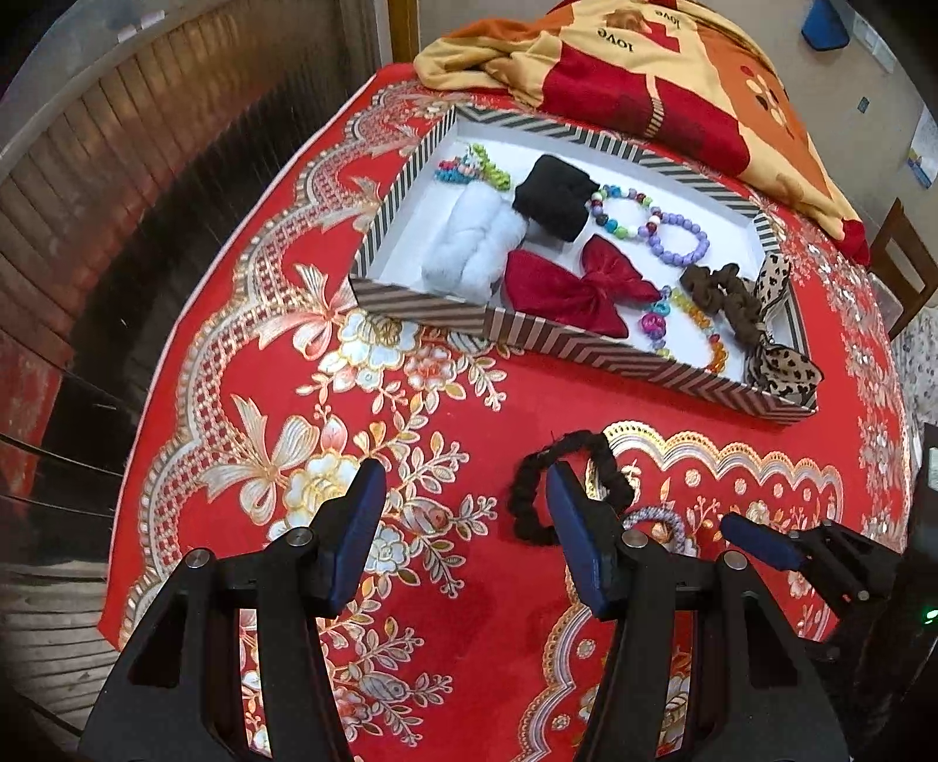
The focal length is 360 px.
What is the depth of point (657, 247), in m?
0.238
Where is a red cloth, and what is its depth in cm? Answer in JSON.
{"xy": [539, 286], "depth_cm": 19.8}
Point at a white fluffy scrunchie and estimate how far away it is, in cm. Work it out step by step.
Pixel: (483, 228)
Edges: (444, 228), (506, 263)
Size in the image = sqrt((506 - 444)^2 + (263 - 228)^2) = 71 px
Physical size: about 4.1 cm
Depth = focal length * physical size / size in the image = 360 * 4.1 / 71 = 20.8 cm
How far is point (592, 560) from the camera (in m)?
0.072
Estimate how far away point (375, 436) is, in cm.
19.0
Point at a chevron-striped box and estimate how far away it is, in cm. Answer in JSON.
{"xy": [464, 122], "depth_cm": 27.7}
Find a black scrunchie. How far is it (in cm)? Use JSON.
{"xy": [522, 493], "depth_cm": 17.2}
